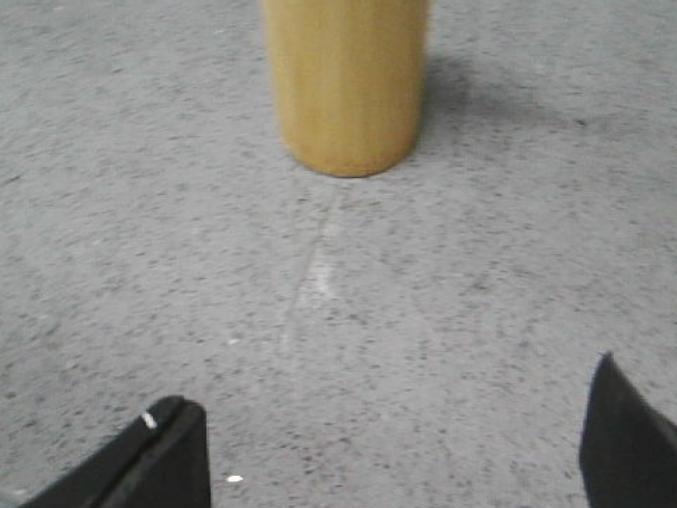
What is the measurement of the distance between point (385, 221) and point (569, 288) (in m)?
0.098

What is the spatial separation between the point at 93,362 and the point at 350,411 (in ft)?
0.382

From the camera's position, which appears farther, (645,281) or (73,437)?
(645,281)

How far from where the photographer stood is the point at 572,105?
1.335ft

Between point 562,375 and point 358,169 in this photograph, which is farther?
point 358,169

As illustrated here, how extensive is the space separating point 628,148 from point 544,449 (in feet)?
0.627

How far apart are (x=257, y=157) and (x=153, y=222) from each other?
0.067m

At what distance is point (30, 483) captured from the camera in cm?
28.5

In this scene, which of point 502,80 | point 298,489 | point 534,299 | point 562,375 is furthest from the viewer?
point 502,80

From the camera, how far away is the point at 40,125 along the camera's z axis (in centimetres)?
40.2

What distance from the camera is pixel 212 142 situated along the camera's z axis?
1.291ft

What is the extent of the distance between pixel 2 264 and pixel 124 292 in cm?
6.3

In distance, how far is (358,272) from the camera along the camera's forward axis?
339 millimetres

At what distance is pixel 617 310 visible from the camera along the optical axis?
32.4cm

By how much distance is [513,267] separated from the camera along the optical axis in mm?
340

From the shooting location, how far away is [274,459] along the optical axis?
11.28 inches

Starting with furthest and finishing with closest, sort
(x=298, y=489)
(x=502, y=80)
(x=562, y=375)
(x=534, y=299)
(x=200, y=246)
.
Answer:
(x=502, y=80) → (x=200, y=246) → (x=534, y=299) → (x=562, y=375) → (x=298, y=489)

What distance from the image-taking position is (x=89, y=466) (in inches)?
3.61

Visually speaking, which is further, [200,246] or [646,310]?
[200,246]

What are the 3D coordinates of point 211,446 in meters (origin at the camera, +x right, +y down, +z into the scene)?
(-0.052, 0.080, 0.290)

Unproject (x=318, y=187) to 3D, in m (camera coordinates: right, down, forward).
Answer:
(-0.011, -0.036, 0.372)

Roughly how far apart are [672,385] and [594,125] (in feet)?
0.539

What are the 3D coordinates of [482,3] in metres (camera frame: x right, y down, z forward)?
(0.098, -0.171, 0.467)
